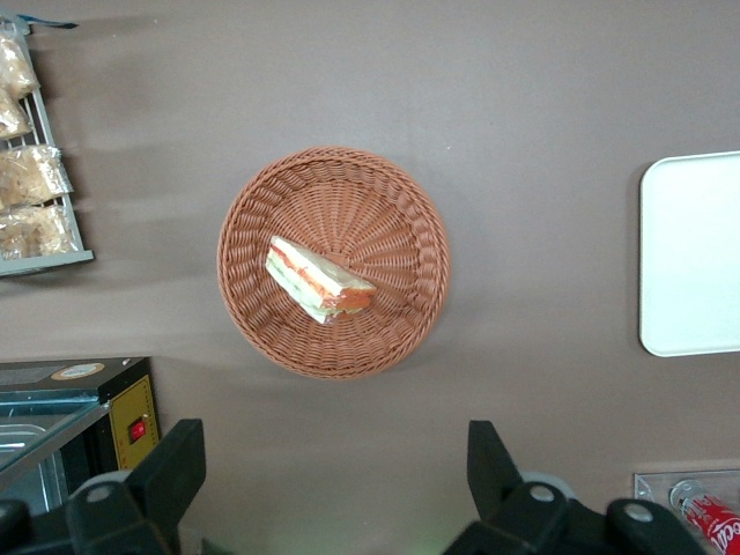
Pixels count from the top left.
Q1. Checking: how far is the sandwich near (316, 282) from my camera right now? Answer in a sentence.
A1. The distance from the camera to the sandwich near (316, 282) comes out to 512 millimetres.

